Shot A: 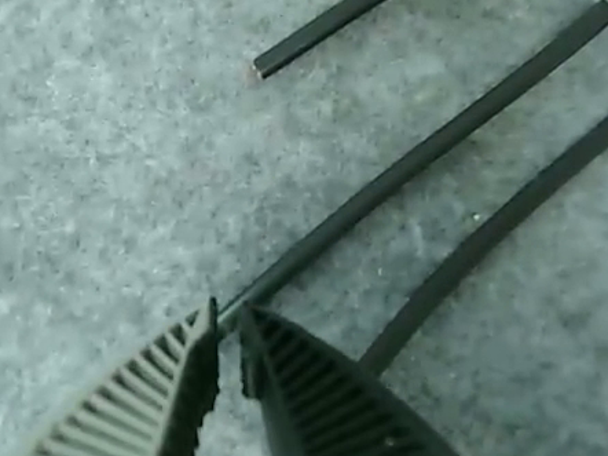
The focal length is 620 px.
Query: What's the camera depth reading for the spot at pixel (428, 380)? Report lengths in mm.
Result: The spot at pixel (428, 380) sits about 141 millimeters away.
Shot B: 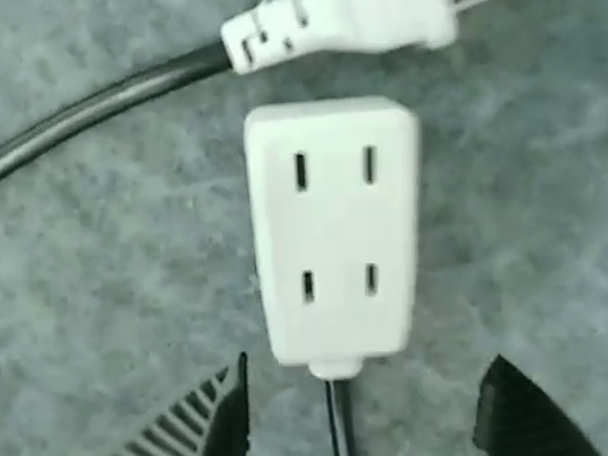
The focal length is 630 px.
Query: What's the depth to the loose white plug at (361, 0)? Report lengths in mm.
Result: The loose white plug at (361, 0) sits about 112 millimeters away.
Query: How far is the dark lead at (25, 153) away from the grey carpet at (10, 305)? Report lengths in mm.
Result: Close to 38 millimeters.
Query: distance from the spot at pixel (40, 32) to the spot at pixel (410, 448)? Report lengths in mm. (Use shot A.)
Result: I'd say 115 millimeters.
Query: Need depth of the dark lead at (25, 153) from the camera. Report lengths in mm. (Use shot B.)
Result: It's roughly 124 millimeters from the lens.
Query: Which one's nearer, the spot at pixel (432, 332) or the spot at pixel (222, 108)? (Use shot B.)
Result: The nearer one is the spot at pixel (222, 108).
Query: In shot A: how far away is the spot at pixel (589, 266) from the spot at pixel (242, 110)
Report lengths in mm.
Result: Somewhere around 83 millimeters.
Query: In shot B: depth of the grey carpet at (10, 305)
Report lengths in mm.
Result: Close to 140 millimeters.
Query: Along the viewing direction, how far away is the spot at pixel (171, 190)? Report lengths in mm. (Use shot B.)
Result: Around 130 millimeters.
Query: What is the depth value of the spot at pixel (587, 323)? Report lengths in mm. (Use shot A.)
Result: The spot at pixel (587, 323) sits about 140 millimeters away.
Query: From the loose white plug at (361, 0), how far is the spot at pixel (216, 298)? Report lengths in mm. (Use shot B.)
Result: About 69 millimeters, straight-line.
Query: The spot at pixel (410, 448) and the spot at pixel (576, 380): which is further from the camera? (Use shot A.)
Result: I'd go with the spot at pixel (576, 380).
